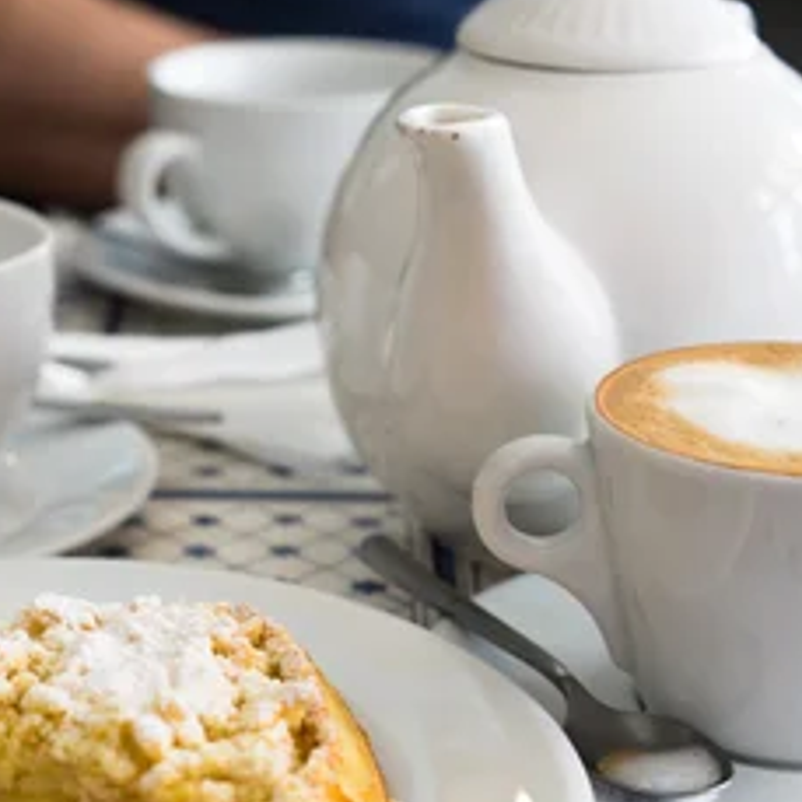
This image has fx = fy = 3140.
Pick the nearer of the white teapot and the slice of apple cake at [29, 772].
Of the white teapot and the slice of apple cake at [29, 772], nearest the camera position is the slice of apple cake.
